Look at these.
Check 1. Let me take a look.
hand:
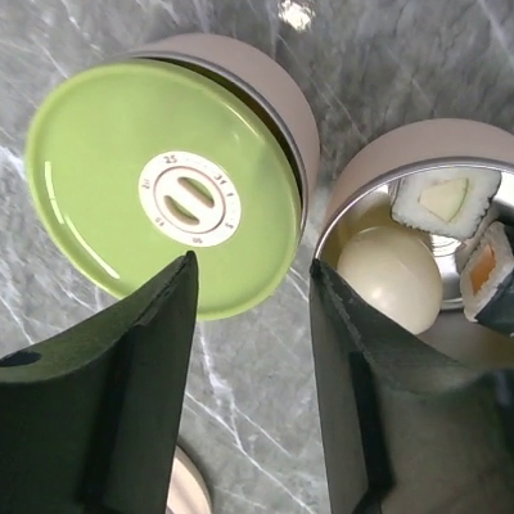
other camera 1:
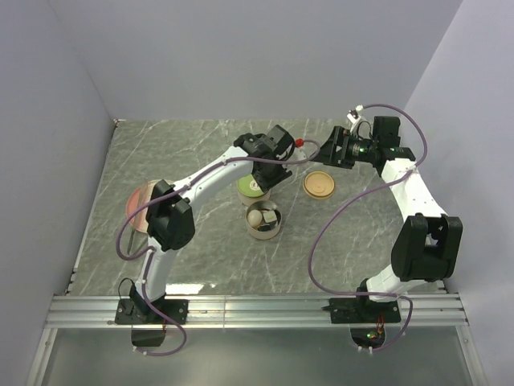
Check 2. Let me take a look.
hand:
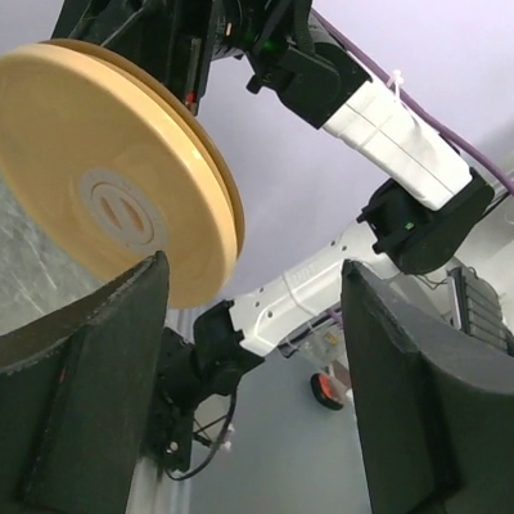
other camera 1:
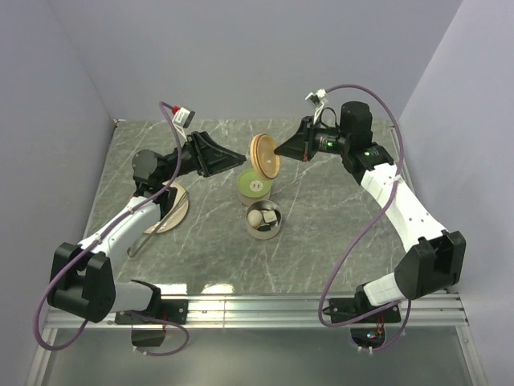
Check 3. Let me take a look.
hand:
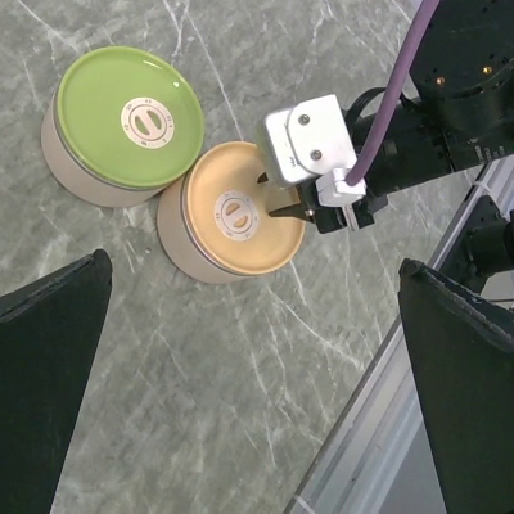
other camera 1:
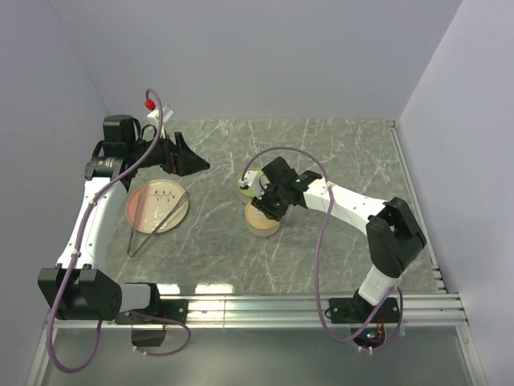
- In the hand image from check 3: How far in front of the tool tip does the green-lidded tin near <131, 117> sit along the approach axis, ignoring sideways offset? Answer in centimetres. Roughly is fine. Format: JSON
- {"estimate_cm": 22}
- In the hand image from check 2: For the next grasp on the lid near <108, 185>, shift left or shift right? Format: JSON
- {"estimate": "left"}
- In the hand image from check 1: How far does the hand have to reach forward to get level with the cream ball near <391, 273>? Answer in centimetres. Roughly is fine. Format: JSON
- {"estimate_cm": 4}
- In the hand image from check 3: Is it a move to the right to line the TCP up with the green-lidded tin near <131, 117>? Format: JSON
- {"estimate": false}
